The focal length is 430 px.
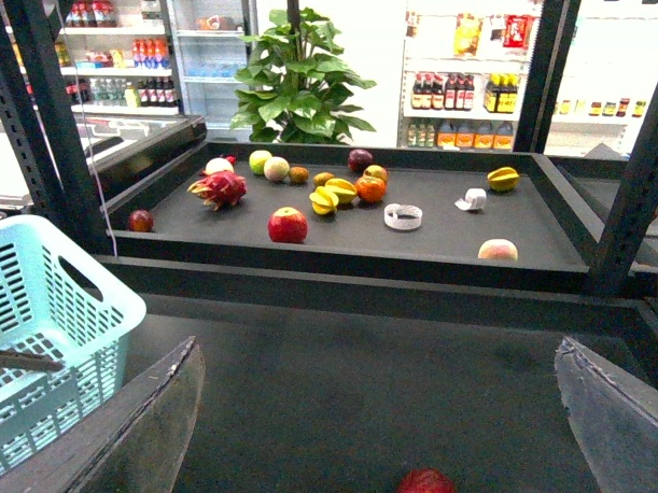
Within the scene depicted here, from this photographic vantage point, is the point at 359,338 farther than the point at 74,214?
No

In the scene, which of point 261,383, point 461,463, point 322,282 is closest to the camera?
point 461,463

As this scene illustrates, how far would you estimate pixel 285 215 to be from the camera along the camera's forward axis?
972mm

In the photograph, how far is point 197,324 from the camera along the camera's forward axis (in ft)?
2.515

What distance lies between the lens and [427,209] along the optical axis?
116.7cm

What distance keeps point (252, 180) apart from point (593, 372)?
1.313 metres

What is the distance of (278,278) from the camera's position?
78.6 centimetres

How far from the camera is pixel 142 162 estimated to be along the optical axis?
1.221 m

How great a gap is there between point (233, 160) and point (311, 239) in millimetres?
572

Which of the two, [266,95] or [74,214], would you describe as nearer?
[74,214]

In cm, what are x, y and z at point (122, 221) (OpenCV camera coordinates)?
(-50.9, -6.2, 105.8)

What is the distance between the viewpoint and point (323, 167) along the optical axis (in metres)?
1.452

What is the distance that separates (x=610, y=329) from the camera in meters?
0.727

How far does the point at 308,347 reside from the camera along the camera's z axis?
0.715 m

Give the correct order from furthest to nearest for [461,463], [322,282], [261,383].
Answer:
[322,282], [261,383], [461,463]

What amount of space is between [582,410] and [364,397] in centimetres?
57.0

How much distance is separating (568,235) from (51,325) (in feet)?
3.576

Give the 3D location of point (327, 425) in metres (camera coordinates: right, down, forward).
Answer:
(-0.002, 0.247, 0.585)

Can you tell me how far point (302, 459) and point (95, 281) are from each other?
33.5 cm

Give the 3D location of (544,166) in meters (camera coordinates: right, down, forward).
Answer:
(0.654, -0.244, 1.291)

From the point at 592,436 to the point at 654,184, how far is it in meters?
0.738

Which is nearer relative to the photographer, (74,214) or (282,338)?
(282,338)

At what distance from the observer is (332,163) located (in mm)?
1463
